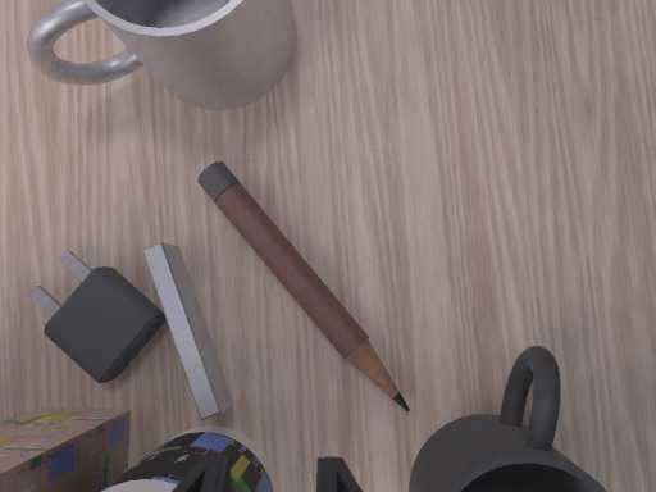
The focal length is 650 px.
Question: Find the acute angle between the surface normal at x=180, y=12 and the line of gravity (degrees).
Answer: About 0°

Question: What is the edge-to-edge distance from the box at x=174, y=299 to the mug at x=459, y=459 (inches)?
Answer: About 4 inches

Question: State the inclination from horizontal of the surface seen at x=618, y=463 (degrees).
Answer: About 0°

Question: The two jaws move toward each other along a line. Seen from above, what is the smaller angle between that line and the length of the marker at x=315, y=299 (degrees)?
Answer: About 49°

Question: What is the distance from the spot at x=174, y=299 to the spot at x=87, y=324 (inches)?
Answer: About 2 inches

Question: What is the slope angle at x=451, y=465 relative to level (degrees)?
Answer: About 90°

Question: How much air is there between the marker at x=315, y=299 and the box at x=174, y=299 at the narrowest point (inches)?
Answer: About 1 inch

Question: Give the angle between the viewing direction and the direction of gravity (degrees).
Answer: About 5°

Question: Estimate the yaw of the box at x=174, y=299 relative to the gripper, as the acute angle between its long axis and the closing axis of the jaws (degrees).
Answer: About 68°

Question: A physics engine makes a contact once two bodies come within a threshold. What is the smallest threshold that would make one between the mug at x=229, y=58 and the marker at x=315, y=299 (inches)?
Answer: About 1 inch

